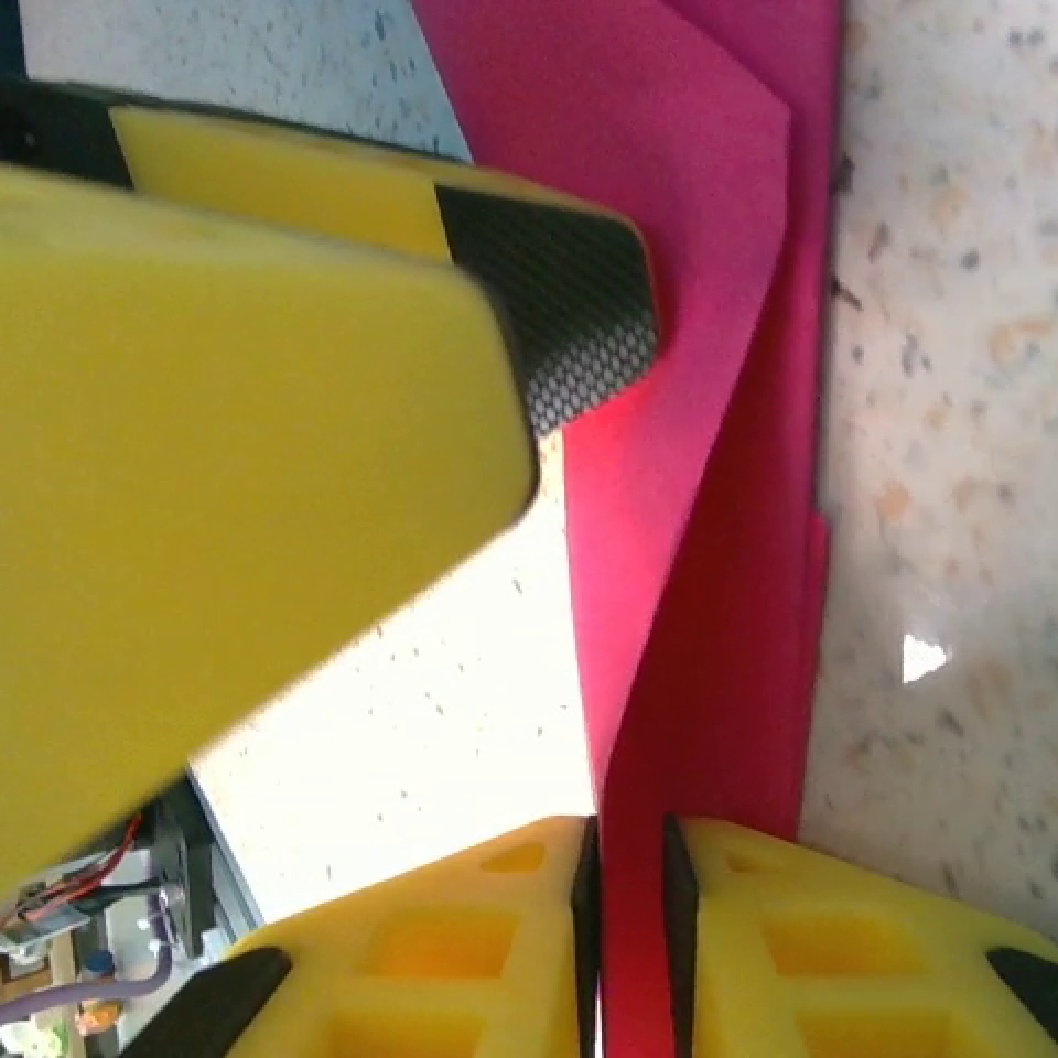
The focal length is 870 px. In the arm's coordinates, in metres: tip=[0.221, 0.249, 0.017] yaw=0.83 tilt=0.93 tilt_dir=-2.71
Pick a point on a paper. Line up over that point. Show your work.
Paper: at (684, 331)
Spot straight below the gripper: (650, 851)
Offset right in the image ≈ 0.002 m
Offset up in the image ≈ 0.055 m
Image right, in the arm's axes = (cos(yaw), sin(yaw)) = (cos(0.83), sin(0.83)) = (0.675, 0.738)
Image up, in the arm's axes = (-sin(yaw), cos(yaw)) = (-0.738, 0.675)
Move = offset right * image right + offset up * image up = 0.002 * (0.675, 0.738) + 0.055 * (-0.738, 0.675) = (-0.039, 0.039) m
Goal = tip + move = (0.221, 0.249) + (-0.039, 0.039) = (0.182, 0.288) m
Length of the move = sqrt((-0.039)^2 + 0.039^2) = 0.055 m
Lined up to begin with (within 0.02 m)? 0.055 >= 0.02, so no
